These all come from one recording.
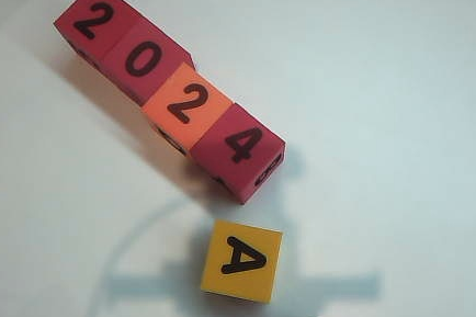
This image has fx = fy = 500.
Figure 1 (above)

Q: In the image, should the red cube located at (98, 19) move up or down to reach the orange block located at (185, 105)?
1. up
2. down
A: 2
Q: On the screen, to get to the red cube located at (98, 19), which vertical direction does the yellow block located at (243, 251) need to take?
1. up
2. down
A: 1
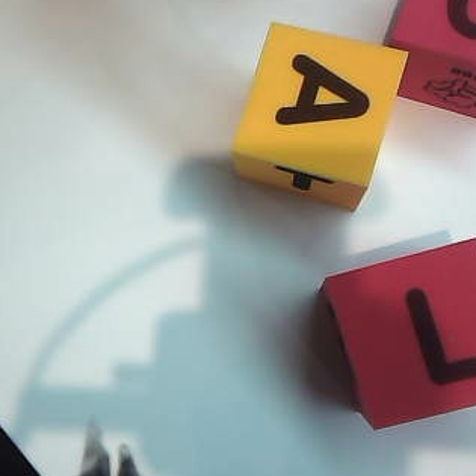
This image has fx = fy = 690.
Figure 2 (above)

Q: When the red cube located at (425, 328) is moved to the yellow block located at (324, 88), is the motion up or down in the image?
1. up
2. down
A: 1
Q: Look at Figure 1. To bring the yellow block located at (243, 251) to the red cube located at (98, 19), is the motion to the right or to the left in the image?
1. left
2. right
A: 1
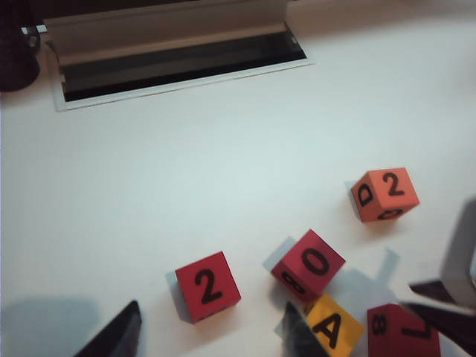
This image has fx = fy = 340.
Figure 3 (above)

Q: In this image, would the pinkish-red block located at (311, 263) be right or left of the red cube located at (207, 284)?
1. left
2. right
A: 2
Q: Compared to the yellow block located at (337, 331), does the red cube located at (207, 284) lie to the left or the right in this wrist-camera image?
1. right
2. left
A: 2
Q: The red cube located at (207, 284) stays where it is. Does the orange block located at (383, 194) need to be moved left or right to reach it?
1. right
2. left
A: 2
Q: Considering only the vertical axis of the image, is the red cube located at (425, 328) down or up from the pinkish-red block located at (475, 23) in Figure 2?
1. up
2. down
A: 2
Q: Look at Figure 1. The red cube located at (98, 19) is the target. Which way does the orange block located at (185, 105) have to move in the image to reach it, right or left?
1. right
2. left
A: 2
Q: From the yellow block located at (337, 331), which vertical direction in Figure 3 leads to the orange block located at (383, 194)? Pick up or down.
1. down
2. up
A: 2
